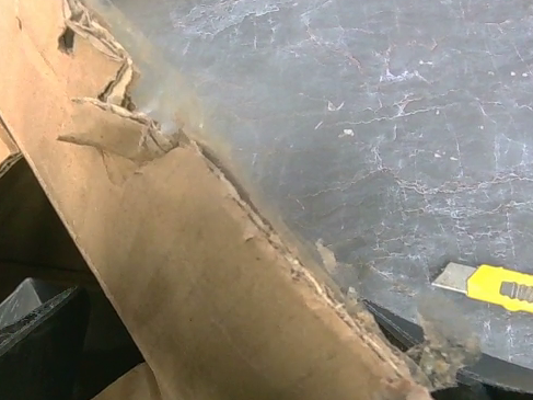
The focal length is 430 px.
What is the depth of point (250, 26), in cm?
36.6
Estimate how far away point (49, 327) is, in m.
0.11
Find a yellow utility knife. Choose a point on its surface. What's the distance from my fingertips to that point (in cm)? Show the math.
Where the fingertips would meet: at (210, 298), depth: about 14.9 cm
Yellow utility knife: at (498, 286), depth: about 26.7 cm
Forward = object depth - fingertip depth = 26.7 - 14.9 = 11.8 cm
Right of the fingertips: about 18.0 cm
Down from the fingertips: about 0.9 cm
Distance = sqrt(forward^2 + right^2 + down^2) = sqrt(11.8^2 + 18.0^2 + 0.9^2) = 21.5 cm
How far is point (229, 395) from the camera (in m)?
0.09
